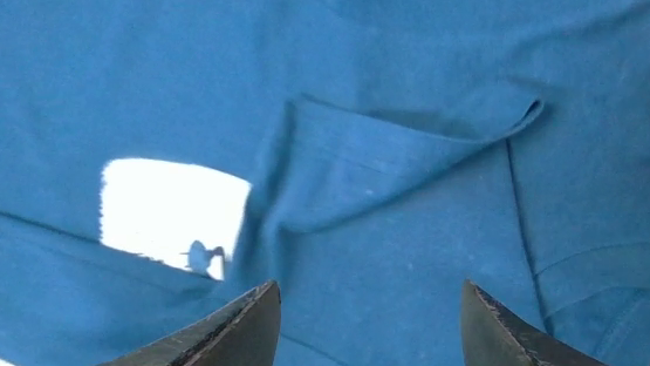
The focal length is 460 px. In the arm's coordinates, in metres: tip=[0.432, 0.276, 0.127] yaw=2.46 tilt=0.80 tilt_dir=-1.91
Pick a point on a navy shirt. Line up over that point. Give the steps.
Navy shirt: at (436, 122)
Spot straight below the gripper: (440, 246)
Offset right in the image ≈ -0.003 m
Offset up in the image ≈ 0.064 m
Image right, in the arm's axes = (cos(yaw), sin(yaw)) = (cos(2.46), sin(2.46)) = (-0.777, 0.630)
Image up, in the arm's axes = (-sin(yaw), cos(yaw)) = (-0.630, -0.777)
Move = offset right × image right + offset up × image up = -0.003 × (-0.777, 0.630) + 0.064 × (-0.630, -0.777) = (-0.038, -0.052) m
Target = tip + move = (0.432, 0.276) + (-0.038, -0.052) = (0.394, 0.224) m
Length of the move = √((-0.038)² + (-0.052)²) = 0.064 m
Lined up already (within 0.02 m)? 0.064 ≥ 0.02, so no
